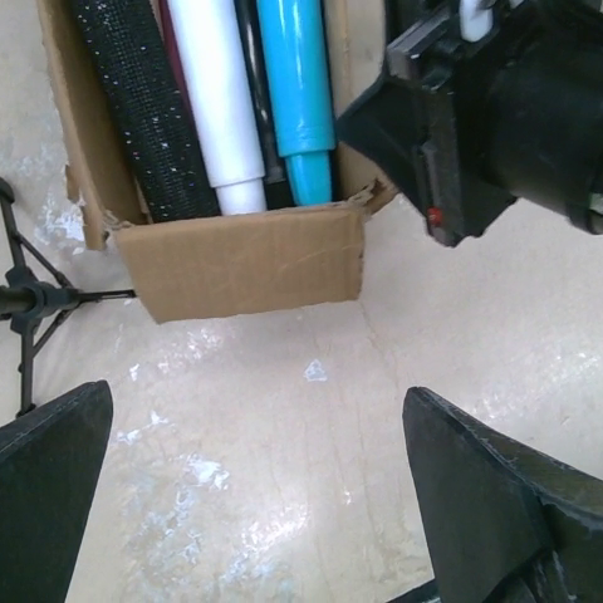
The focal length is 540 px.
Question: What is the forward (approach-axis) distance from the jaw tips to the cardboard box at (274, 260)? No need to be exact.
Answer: 5 in

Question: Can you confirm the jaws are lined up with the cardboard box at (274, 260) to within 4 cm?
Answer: No

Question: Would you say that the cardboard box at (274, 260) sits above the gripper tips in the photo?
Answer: Yes

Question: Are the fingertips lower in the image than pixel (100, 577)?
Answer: No

